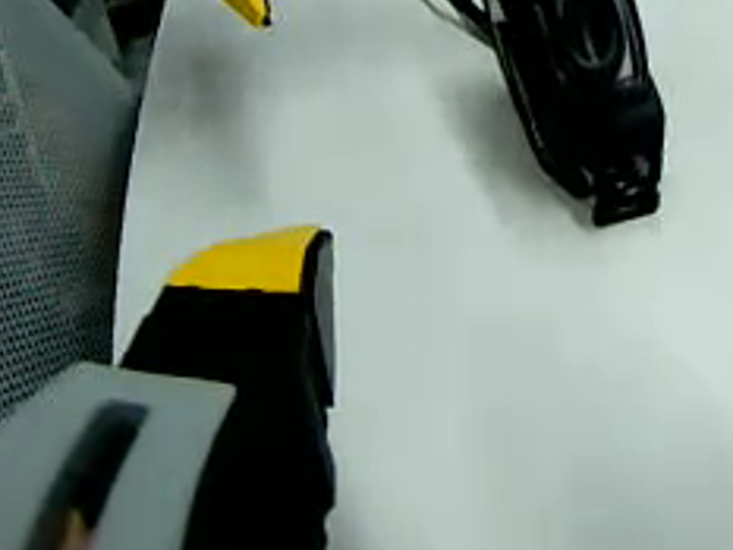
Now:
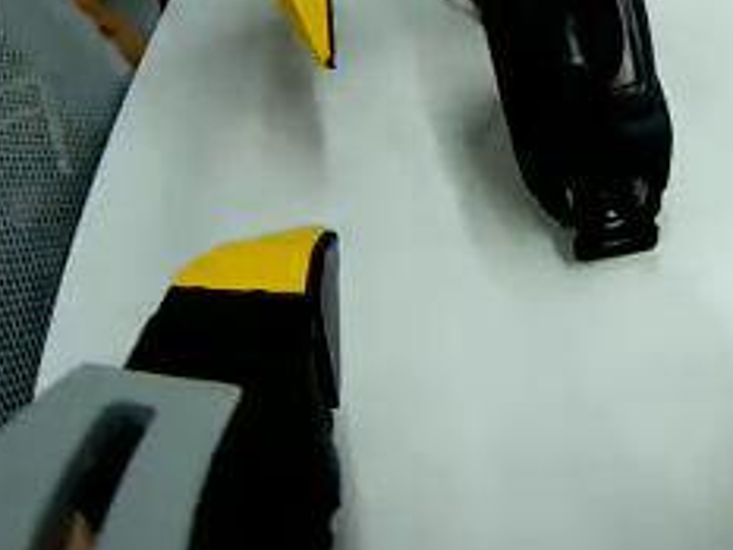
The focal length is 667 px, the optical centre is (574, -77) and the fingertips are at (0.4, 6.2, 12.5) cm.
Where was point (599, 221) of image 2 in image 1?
[613, 190]
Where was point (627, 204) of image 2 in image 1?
[632, 176]
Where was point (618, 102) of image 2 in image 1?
[621, 93]
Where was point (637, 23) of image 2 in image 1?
[634, 28]
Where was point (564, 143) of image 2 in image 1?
[576, 129]
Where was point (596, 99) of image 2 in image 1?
[602, 92]
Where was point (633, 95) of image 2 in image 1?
[632, 87]
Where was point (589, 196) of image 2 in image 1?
[601, 172]
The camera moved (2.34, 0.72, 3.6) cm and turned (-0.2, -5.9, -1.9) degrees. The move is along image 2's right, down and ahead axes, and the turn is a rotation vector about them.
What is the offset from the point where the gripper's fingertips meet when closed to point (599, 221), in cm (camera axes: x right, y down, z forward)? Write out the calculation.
Match in image 1: (613, 190)
Lens distortion: large, but it has little effect on this depth
Corrected for the turn = (613, 190) rotated by (0.2, 5.9, 1.9) degrees = (673, 192)
Shift in x = 673 − 599 = 74 px
Pixels from centre = 673 − 574 = 99 px
Depth = (focal length × move right − pixels from centre × move ahead) ÷ shift = (667 × 2.34 − 99 × 3.6) ÷ 74 = (1560.78 − 356.4) ÷ 74 = 1204.38 ÷ 74 = 16.3 cm
Right of the camera ≈ 0.7 cm
Down from the camera ≈ 7.8 cm
Offset = (right, down, depth) − fingertips = (0.7, 7.8, 16.3) − (0.4, 6.2, 12.5) = (0.3, 1.6, 3.8) cm
Is that point where the fingertips would close? no
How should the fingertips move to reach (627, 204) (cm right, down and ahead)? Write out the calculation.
Match in image 1: (632, 176)
Lens distortion: large, but it has little effect on this depth
Corrected for the turn = (632, 176) rotated by (0.2, 5.9, 1.9) degrees = (693, 180)
Shift in x = 693 − 627 = 66 px
Pixels from centre = 693 − 574 = 119 px
Depth = (focal length × move right − pixels from centre × move ahead) ÷ shift = (667 × 2.34 − 119 × 3.6) ÷ 66 = (1560.78 − 428.4) ÷ 66 = 1132.38 ÷ 66 = 17.2 cm
Right of the camera ≈ 1.5 cm
Down from the camera ≈ 7.7 cm
Offset = (right, down, depth) − fingertips = (1.5, 7.7, 17.2) − (0.4, 6.2, 12.5) = (1.1, 1.5, 4.7) cm
Is that point where the fingertips would close? no
